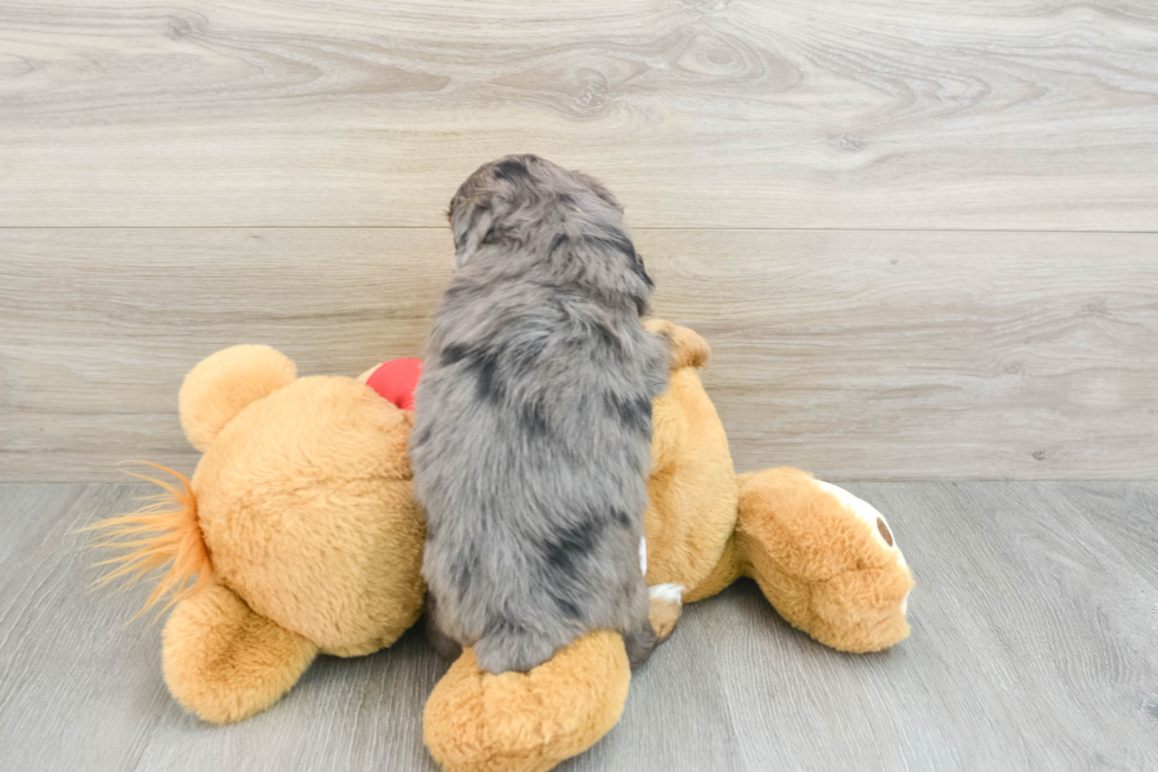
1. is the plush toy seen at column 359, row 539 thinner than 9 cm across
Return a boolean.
False
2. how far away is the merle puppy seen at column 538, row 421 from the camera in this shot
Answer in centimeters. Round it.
43 cm
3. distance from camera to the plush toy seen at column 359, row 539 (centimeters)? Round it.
46 cm
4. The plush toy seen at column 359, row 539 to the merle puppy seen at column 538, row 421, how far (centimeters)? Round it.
11 cm
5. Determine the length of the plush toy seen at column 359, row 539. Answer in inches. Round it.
16 in
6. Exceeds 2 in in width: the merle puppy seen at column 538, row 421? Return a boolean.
True
